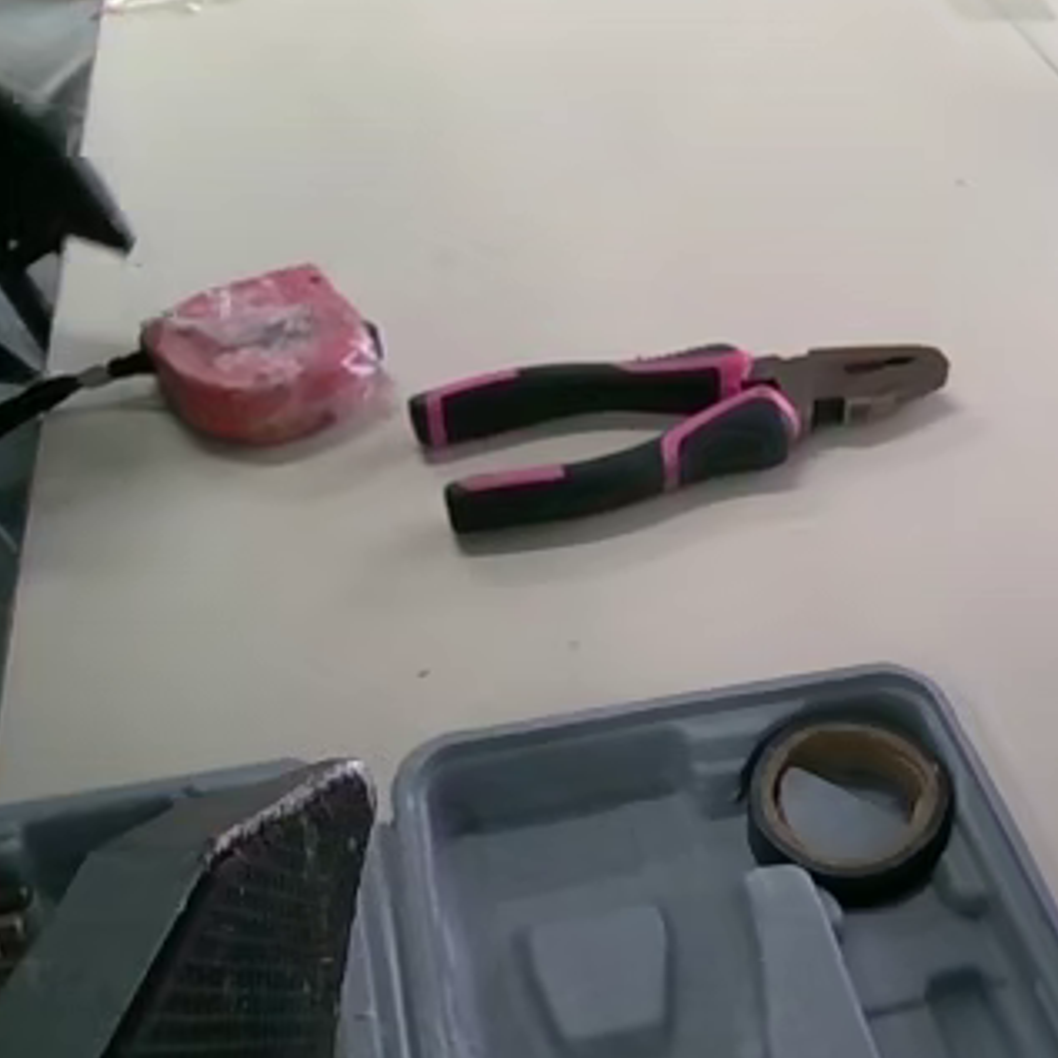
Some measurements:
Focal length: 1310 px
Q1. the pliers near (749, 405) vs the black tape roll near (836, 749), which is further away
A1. pliers

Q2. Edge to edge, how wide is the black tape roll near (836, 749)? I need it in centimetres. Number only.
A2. 4.4

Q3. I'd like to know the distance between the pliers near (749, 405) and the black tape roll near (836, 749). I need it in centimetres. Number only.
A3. 11.7

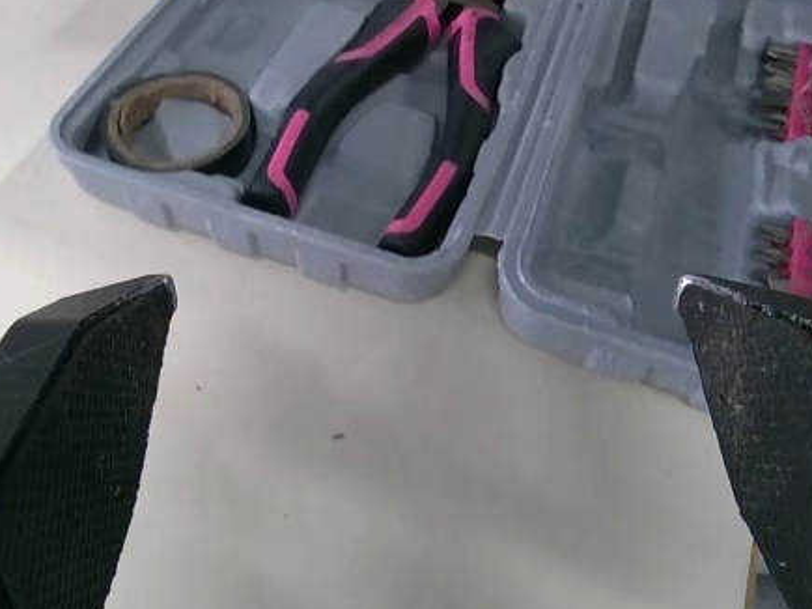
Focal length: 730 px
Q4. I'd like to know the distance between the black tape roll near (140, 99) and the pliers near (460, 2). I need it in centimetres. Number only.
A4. 11.1

